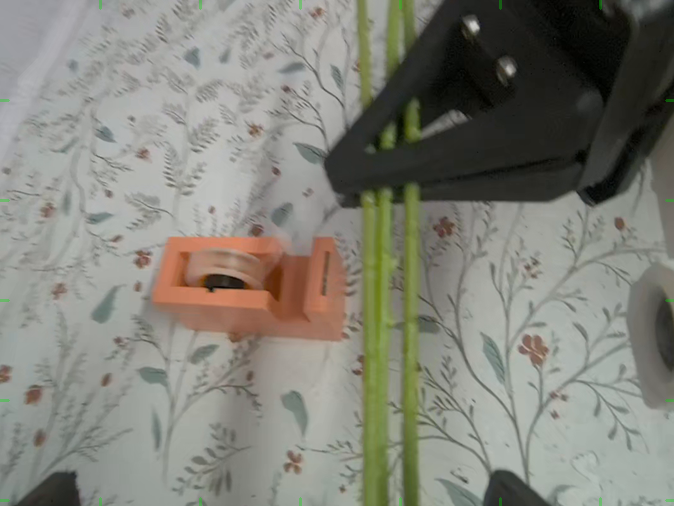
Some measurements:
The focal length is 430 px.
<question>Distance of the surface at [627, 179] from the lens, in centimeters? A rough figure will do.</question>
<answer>about 15 cm</answer>
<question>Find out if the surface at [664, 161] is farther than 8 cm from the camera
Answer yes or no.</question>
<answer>yes</answer>
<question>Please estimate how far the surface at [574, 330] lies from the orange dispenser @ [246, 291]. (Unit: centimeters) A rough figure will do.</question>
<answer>about 19 cm</answer>
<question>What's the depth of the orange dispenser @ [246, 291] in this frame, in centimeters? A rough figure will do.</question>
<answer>about 24 cm</answer>
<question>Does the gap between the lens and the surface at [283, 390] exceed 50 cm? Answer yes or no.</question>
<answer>no</answer>
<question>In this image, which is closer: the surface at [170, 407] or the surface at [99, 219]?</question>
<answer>the surface at [170, 407]</answer>
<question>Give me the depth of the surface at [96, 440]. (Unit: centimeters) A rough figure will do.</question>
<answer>about 28 cm</answer>
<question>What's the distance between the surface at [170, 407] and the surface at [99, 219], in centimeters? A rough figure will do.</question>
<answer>about 18 cm</answer>
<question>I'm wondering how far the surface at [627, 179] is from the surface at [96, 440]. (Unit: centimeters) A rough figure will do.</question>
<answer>about 33 cm</answer>
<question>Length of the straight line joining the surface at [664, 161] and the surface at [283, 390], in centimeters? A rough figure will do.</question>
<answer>about 22 cm</answer>
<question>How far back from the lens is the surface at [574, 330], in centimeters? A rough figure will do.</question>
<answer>about 26 cm</answer>
